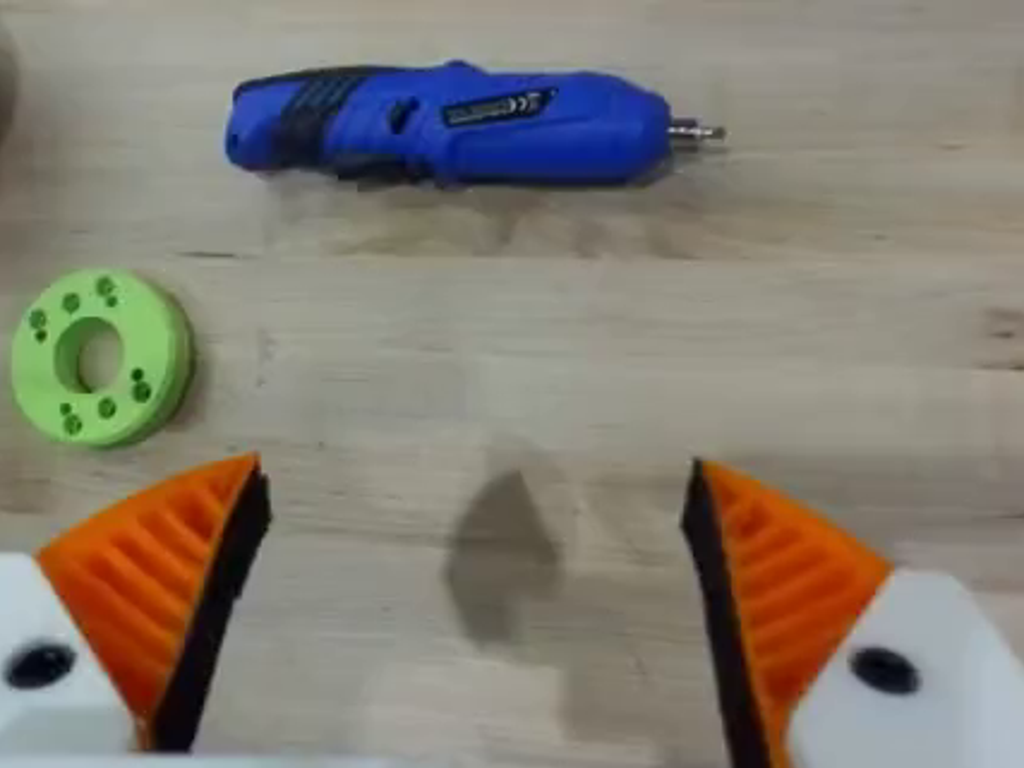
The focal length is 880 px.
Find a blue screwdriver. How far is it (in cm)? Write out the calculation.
Position in the image: (447, 126)
Endpoints: (229, 117), (720, 130)
Size in pixels = sqrt((720 - 229)^2 + (130 - 117)^2) = 491 px
Real size: about 22.7 cm
Depth = focal length * real size / size in pixels = 880 * 22.7 / 491 = 40.7 cm
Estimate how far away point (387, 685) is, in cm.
40.1
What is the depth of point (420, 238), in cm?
42.4
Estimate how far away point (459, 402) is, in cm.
41.0
